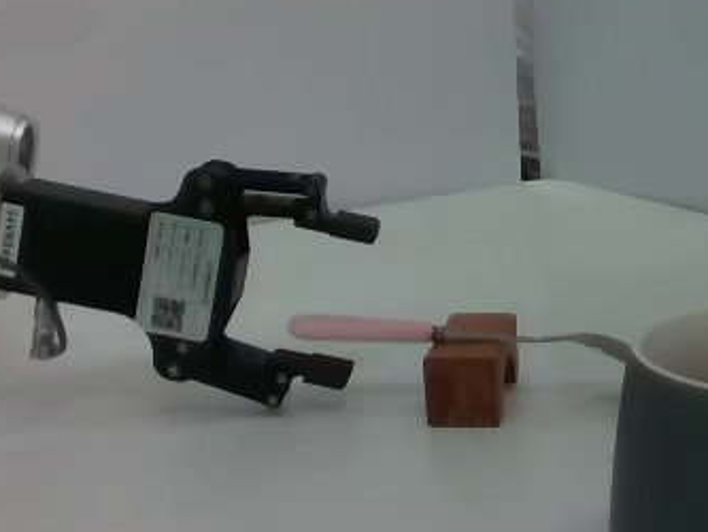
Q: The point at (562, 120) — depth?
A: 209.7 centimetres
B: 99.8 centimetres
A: B: 99.8 centimetres
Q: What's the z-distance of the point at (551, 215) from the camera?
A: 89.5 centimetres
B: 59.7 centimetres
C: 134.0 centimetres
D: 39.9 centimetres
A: A: 89.5 centimetres
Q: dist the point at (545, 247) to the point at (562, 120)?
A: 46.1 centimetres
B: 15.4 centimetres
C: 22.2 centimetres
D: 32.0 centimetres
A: C: 22.2 centimetres
